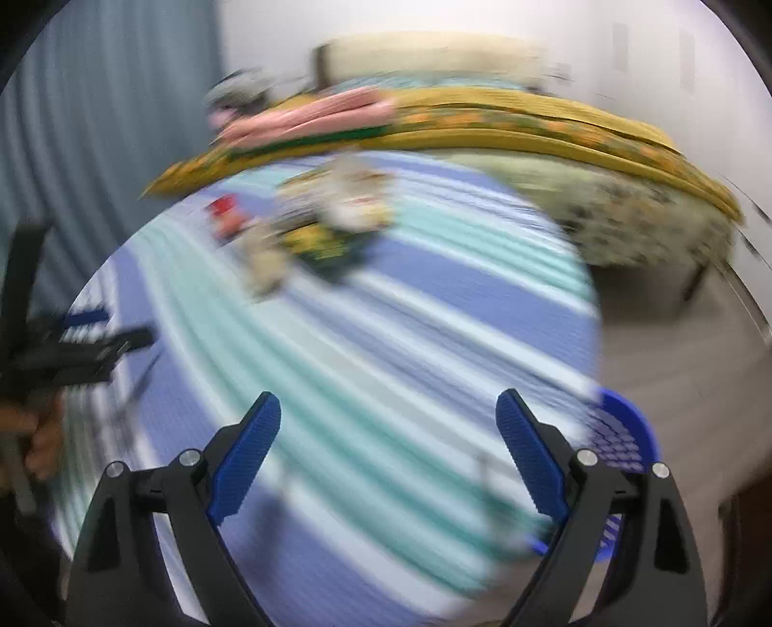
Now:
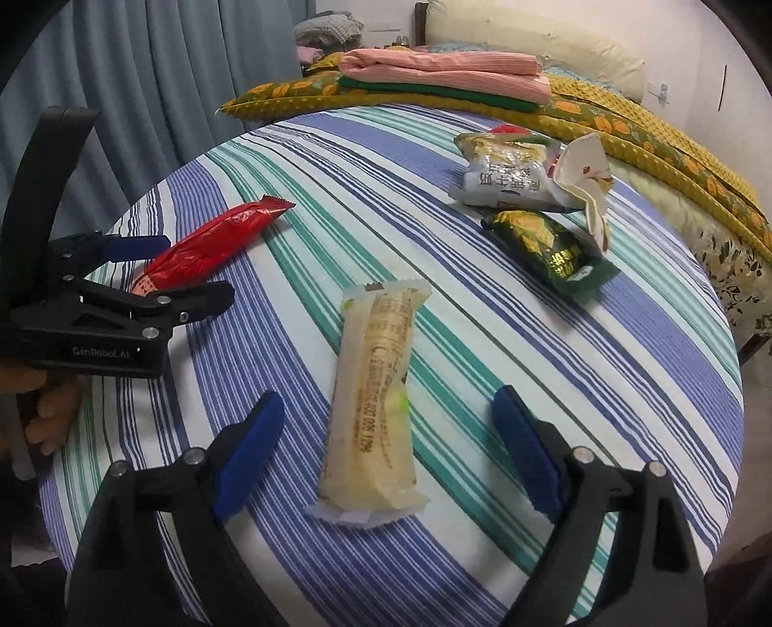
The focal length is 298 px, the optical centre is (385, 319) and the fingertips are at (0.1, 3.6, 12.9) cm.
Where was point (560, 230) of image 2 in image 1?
[327, 228]
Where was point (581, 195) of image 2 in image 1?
[331, 199]
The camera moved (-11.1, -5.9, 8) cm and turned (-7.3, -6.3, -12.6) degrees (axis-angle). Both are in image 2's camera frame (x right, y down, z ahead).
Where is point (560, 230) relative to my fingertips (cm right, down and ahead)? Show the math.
Match in image 1: (327, 228)
Lens distortion: too large to triangulate
Depth by eye ~ 15.6 cm
Right of the camera ~ 10.9 cm
Down from the camera ~ -5.6 cm
From the fingertips = (right, down, depth) - fingertips = (10.9, -5.6, 15.6) - (0.1, 3.6, 12.9) = (10.8, -9.2, 2.7) cm
Between the fingers? no
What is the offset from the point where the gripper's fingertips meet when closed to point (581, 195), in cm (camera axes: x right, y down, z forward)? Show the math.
Match in image 1: (331, 199)
Lens distortion: too large to triangulate
Depth by eye ~ 13.5 cm
Right of the camera ~ 11.4 cm
Down from the camera ~ -7.3 cm
From the fingertips = (right, down, depth) - fingertips = (11.4, -7.3, 13.5) - (0.1, 3.6, 12.9) = (11.3, -10.9, 0.6) cm
Between the fingers? no
